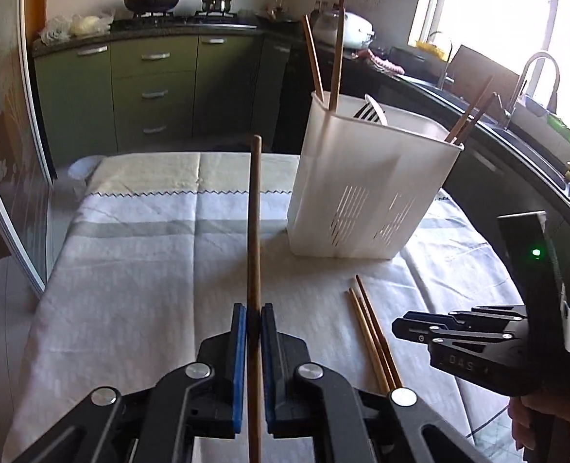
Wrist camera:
Estimate how far from the lens the spot at [246, 87] is. A rough figure will do.
167 cm
Tell me if the spot at [503, 211] is beyond 50 cm from the camera. True or false?
true
How far is the spot at [89, 349] to the spot at [279, 322]? A rough figure will do.
16 cm
